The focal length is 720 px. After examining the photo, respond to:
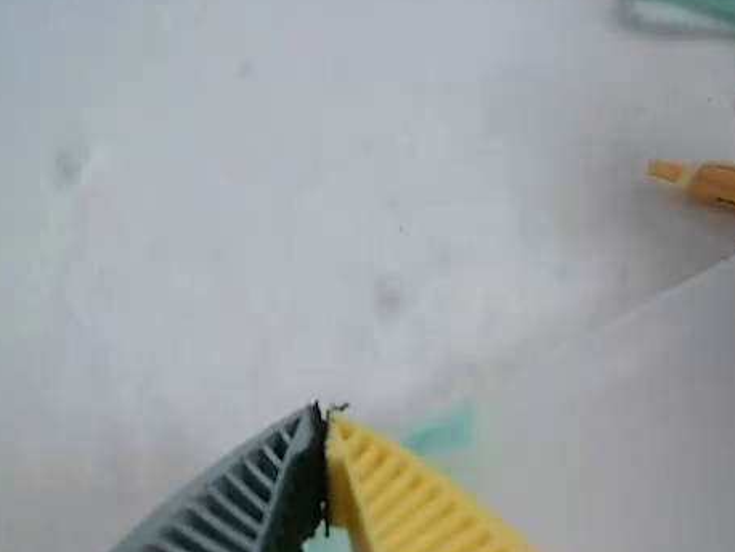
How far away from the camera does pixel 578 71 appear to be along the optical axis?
269 millimetres

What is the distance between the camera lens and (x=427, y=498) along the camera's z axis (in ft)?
0.355

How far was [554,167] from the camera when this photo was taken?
0.814ft

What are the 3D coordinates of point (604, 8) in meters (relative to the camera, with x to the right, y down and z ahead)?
(0.091, -0.102, 0.284)

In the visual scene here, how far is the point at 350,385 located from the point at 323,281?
0.039 m

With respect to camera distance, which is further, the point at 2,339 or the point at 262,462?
the point at 2,339

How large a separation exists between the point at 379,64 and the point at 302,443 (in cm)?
20.1

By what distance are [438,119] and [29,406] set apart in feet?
0.555

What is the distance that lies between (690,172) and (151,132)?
7.72 inches

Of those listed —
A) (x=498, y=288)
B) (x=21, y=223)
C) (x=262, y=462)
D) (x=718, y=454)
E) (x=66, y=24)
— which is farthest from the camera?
(x=66, y=24)

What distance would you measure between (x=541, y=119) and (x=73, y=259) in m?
0.173

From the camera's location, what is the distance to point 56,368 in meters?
0.234

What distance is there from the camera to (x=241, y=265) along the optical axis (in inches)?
9.71

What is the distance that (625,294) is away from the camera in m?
0.218

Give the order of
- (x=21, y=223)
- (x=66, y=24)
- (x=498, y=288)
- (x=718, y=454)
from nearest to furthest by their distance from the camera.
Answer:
(x=718, y=454) < (x=498, y=288) < (x=21, y=223) < (x=66, y=24)

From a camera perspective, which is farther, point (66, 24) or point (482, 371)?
point (66, 24)

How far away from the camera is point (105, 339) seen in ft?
0.782

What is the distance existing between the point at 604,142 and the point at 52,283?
0.645ft

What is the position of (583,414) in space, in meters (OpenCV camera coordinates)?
(0.060, 0.039, 0.200)

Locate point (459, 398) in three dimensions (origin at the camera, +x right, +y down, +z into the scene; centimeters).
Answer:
(2.7, 3.6, 20.8)

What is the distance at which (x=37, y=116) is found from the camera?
29.9cm

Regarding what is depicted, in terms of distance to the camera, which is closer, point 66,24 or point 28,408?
point 28,408

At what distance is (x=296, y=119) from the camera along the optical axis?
278 mm
